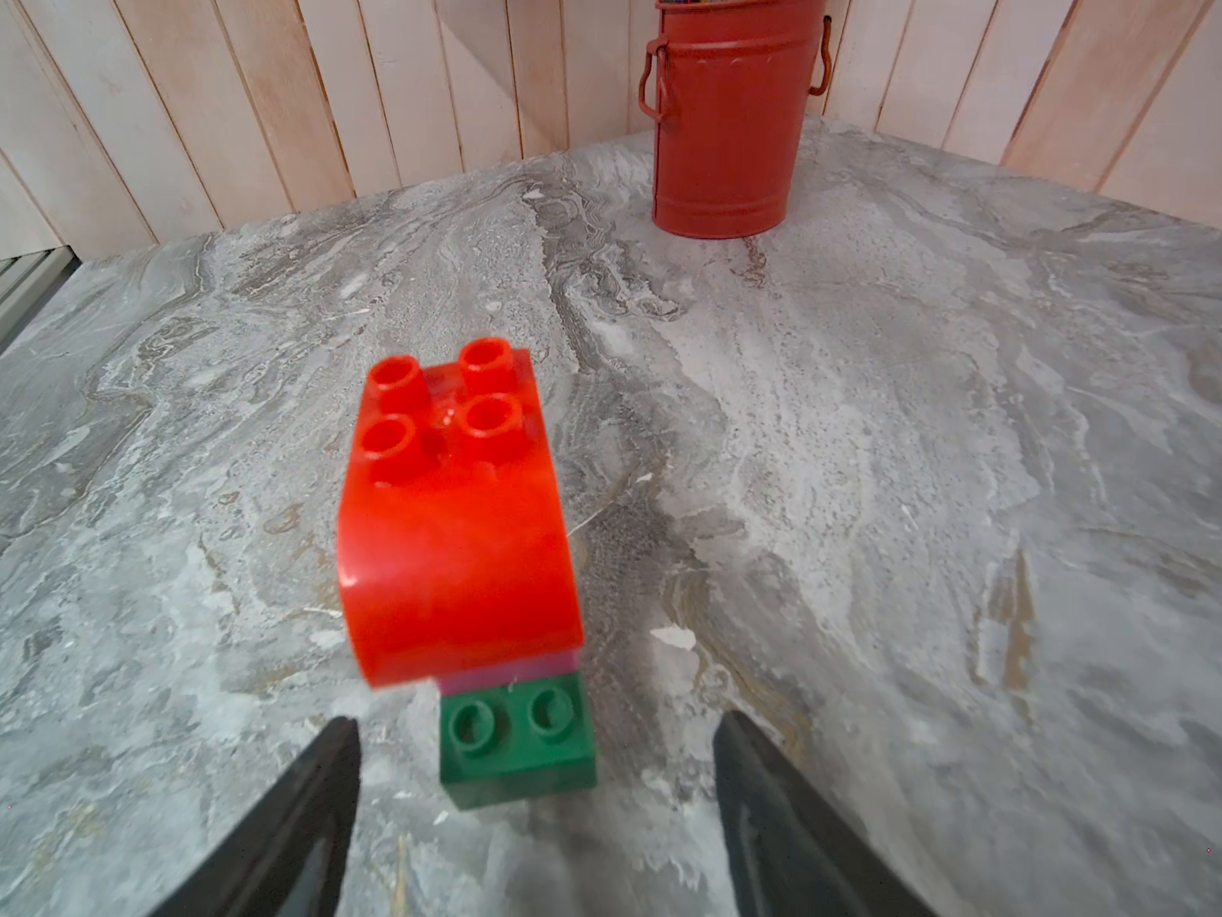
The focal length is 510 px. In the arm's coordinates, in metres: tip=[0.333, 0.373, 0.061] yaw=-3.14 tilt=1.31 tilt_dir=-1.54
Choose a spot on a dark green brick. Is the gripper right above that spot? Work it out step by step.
Dark green brick: at (517, 743)
Going straight down, the gripper lands at: (550, 765)
Error right in the image ≈ -0.007 m
Error up in the image ≈ 0.004 m
Image right, in the arm's axes = (cos(yaw), sin(yaw)) = (cos(-3.14), sin(-3.14)) = (-1.000, -0.002)
Image up, in the arm's axes = (-sin(yaw), cos(yaw)) = (0.002, -1.000)
Move = error right * image right + error up * image up = -0.007 * (-1.000, -0.002) + 0.004 * (0.002, -1.000) = (0.007, -0.004) m
Target = tip + move = (0.333, 0.373) + (0.007, -0.004) = (0.340, 0.369) m
Distance to move = sqrt(0.007^2 + (-0.004)^2) = 0.008 m
Lined up (within 0.02 m)? 0.008 < 0.02, so yes
